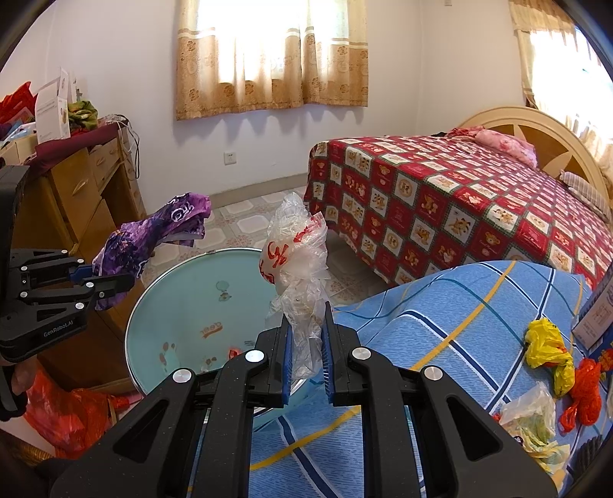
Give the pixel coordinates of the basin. <184, 307>
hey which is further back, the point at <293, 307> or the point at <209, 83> point at <209, 83>
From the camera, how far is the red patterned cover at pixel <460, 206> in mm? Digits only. 495
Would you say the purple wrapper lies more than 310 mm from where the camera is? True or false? False
